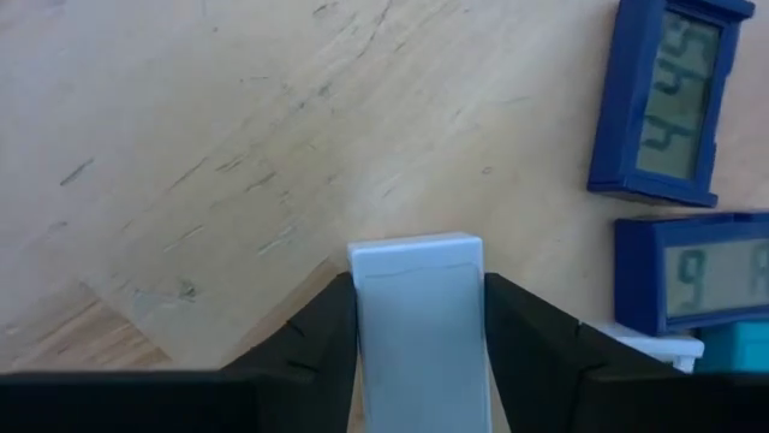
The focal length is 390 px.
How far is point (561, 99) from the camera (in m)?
0.120
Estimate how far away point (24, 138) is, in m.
0.093
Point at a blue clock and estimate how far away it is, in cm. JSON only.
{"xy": [674, 42], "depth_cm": 11.3}
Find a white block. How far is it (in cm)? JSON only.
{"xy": [417, 274], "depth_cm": 9.6}
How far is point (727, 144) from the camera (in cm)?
13.3
